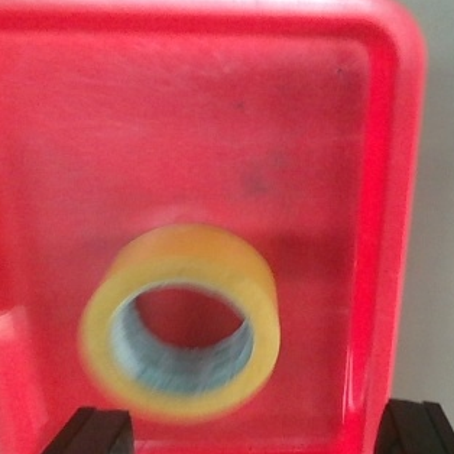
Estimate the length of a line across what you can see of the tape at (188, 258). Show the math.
Actual size ≈ 11.2 cm
Opposite edges: (107, 274), (268, 376)
Apparent size = √((268 − 107)² + (376 − 274)²) = 191 px
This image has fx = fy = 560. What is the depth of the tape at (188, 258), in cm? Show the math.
Distance from the camera = focal length × actual size ÷ apparent size = 560 × 11.2 ÷ 191 = 32.8 cm
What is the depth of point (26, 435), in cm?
38.7
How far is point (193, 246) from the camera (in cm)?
31.9
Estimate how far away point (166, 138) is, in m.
0.323
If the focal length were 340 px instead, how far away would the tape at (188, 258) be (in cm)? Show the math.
Distance from the camera = focal length × actual size ÷ apparent size = 340 × 11.2 ÷ 191 = 19.9 cm
